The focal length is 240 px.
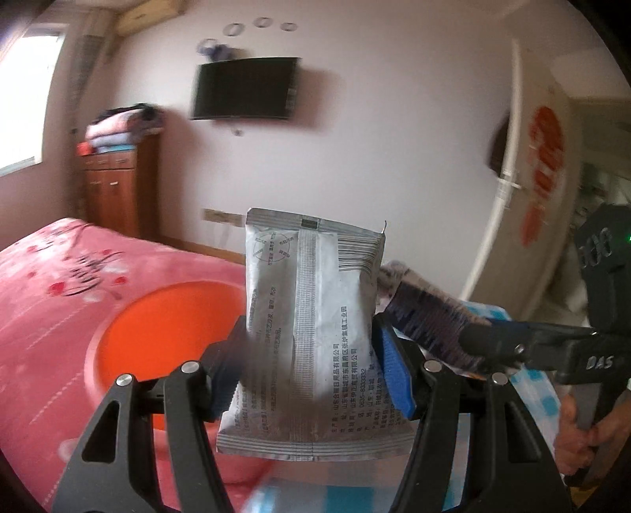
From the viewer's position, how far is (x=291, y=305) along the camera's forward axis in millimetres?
114

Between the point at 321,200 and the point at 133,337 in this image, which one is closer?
the point at 133,337

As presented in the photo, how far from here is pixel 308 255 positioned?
129 mm

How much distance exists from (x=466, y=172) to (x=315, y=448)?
1662 mm

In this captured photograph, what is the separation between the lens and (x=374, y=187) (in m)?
1.426

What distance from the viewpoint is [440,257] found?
1.523 meters

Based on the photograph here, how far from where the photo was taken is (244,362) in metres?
0.100

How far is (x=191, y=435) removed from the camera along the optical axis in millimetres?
44

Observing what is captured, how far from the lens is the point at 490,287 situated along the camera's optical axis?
1161 millimetres

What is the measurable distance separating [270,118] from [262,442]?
4.995 ft

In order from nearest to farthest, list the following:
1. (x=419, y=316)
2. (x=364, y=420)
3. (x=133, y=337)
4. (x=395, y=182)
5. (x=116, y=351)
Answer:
(x=364, y=420) → (x=419, y=316) → (x=116, y=351) → (x=133, y=337) → (x=395, y=182)

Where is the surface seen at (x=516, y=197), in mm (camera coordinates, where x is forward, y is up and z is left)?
(916, 323, -1091)

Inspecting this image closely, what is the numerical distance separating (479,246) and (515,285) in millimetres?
399

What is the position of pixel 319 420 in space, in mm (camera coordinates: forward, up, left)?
(94, -75, -3)

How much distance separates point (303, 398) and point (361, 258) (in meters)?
0.075

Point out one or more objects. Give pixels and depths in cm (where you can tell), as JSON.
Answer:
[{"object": "orange bucket", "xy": [158, 339]}, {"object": "open door", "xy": [540, 158]}, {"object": "silver foil packet", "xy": [312, 316], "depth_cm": 10.9}, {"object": "pink bed", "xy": [47, 296]}, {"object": "wall TV", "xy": [245, 89], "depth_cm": 120.6}, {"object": "carton", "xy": [426, 312], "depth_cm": 12.7}]

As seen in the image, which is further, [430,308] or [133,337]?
[133,337]

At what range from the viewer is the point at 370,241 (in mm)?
135
